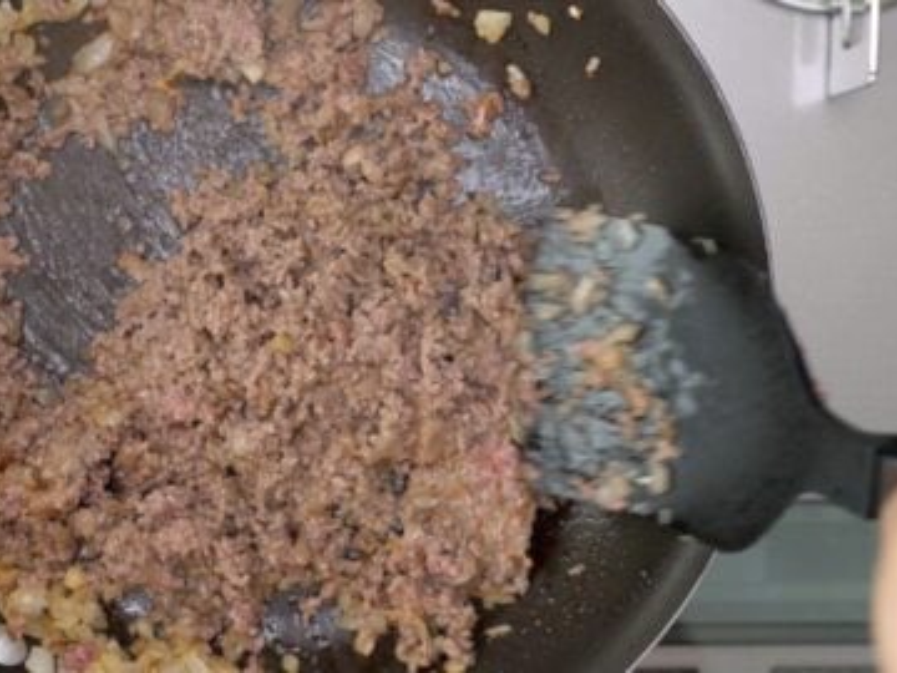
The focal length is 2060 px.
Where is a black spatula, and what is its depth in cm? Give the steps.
Pixel: (683, 390)
Endpoints: (534, 275), (873, 514)
Span in pixels = sqrt((873 - 534)^2 + (514 - 275)^2) = 415 px
Physical span ≈ 11.5 cm
Distance = focal length * physical span / span in pixels = 2060 * 11.5 / 415 = 57.1 cm
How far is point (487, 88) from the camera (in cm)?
65.0
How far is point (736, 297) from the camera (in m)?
0.563
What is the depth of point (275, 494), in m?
0.627
